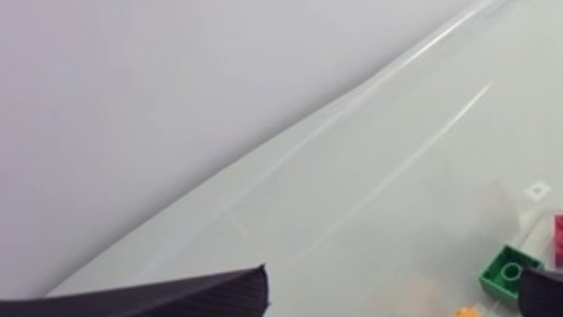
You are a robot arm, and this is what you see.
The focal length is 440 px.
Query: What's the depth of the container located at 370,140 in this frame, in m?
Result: 0.186
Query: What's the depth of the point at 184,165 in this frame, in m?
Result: 0.512
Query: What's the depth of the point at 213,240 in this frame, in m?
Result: 0.166
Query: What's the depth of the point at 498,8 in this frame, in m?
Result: 0.197
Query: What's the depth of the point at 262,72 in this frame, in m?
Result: 0.487
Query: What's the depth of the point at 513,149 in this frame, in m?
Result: 0.234
